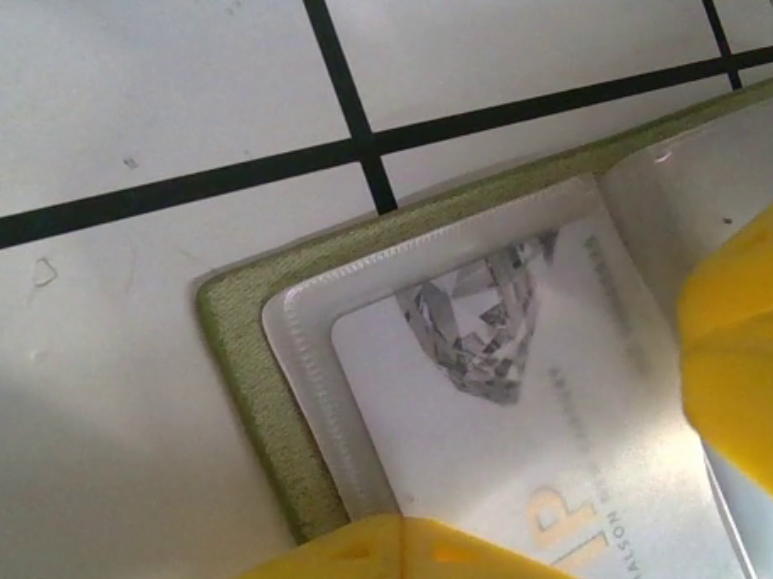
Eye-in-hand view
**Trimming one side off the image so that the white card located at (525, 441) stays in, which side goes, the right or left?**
left

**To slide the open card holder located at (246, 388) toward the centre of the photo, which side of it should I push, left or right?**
left

